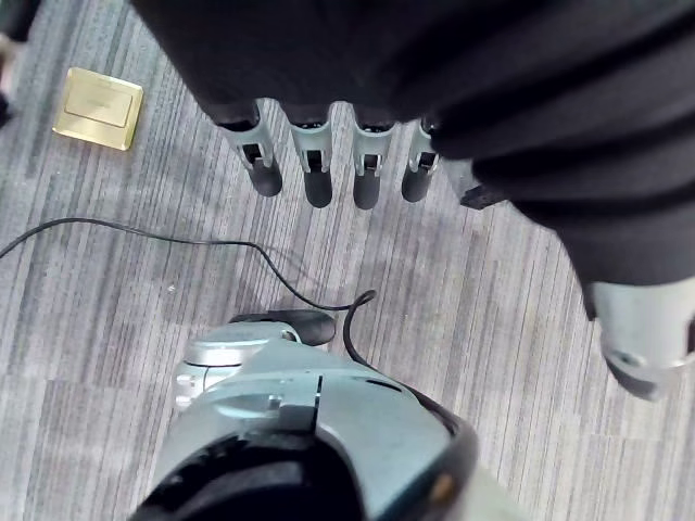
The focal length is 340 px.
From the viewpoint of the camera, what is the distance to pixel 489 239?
694 mm

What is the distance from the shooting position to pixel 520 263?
71.5 centimetres

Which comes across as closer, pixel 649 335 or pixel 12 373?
pixel 649 335

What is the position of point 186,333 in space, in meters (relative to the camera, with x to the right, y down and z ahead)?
(-0.289, 0.092, 0.580)

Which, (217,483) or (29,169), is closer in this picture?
(217,483)

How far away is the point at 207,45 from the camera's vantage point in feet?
0.226

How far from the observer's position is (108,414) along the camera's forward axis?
561mm

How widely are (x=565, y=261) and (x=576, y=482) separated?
506 mm

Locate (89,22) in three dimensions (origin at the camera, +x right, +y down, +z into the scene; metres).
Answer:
(-0.418, -0.408, 0.523)

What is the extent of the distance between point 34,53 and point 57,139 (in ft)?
0.442

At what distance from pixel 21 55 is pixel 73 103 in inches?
4.51

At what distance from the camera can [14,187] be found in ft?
1.666

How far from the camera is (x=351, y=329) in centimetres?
62.4

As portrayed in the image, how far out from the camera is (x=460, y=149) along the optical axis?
0.065 metres

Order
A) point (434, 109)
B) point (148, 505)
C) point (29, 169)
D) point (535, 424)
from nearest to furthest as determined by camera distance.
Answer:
point (434, 109) → point (148, 505) → point (29, 169) → point (535, 424)

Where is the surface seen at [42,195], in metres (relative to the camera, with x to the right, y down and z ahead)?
(-0.482, -0.130, 0.519)

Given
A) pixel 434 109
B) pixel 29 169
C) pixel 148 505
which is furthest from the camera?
pixel 29 169

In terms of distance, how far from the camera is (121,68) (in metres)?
0.537

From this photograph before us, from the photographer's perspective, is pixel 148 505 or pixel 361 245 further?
pixel 361 245

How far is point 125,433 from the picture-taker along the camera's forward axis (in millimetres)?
569

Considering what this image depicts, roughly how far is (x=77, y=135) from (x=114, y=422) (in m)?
0.467

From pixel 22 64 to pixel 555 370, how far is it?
43.91 inches

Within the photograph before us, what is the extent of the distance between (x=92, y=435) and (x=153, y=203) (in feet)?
1.303
